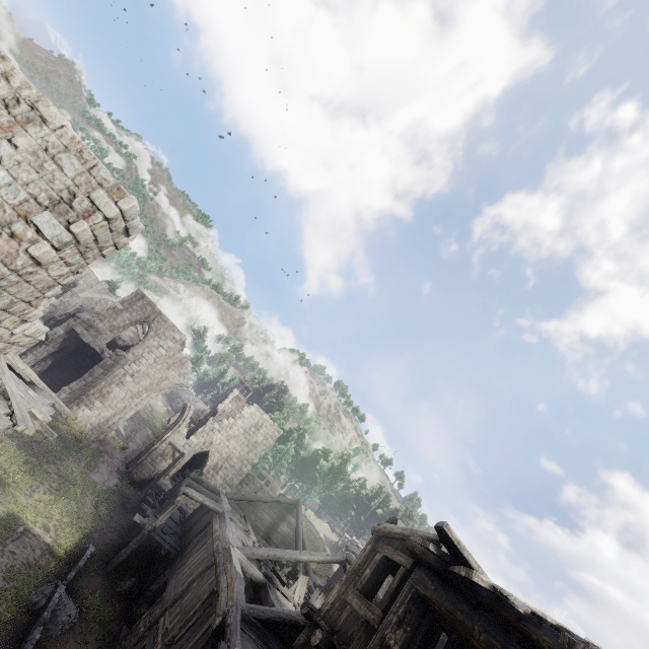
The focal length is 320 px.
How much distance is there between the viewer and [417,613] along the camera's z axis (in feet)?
21.4

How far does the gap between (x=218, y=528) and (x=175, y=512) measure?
9.34 meters

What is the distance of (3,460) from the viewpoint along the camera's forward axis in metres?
16.1

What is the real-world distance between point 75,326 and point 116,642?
17.7 meters

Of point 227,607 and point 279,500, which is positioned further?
point 279,500

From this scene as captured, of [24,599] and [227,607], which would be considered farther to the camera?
[24,599]

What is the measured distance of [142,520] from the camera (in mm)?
17641

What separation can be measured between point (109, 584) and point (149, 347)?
57.3 feet

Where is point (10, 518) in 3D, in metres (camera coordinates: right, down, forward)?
(-13.46, 8.33, 13.91)

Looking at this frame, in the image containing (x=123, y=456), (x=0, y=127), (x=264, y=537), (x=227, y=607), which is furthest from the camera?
(x=123, y=456)

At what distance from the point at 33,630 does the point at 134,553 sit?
373 inches

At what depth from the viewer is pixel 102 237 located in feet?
26.3

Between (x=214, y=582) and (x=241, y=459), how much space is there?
18.7 m

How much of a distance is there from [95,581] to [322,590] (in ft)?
61.6

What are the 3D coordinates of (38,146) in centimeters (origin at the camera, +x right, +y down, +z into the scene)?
(-621, -386, 704)

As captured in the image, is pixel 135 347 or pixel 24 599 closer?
pixel 24 599

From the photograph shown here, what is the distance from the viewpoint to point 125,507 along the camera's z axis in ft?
72.5

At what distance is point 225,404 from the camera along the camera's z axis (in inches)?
1348

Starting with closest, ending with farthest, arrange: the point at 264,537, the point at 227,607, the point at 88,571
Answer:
the point at 227,607 → the point at 88,571 → the point at 264,537

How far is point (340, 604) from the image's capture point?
793 cm

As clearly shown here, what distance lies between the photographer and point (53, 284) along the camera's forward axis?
27.5 ft

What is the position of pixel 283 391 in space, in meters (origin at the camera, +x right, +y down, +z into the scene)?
(-9.86, 16.18, 77.88)

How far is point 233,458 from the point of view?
98.4ft
